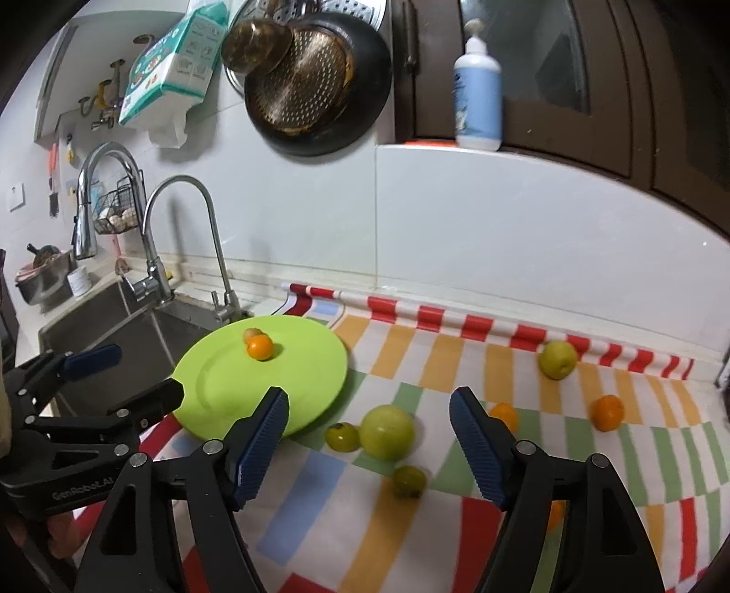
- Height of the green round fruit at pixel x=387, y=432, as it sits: 4 centimetres
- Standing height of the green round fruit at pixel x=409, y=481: 2 centimetres
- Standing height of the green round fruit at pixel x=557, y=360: 4 centimetres
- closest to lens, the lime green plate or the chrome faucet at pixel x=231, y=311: The lime green plate
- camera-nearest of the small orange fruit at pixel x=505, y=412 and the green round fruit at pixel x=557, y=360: The small orange fruit
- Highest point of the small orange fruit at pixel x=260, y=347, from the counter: 3 centimetres
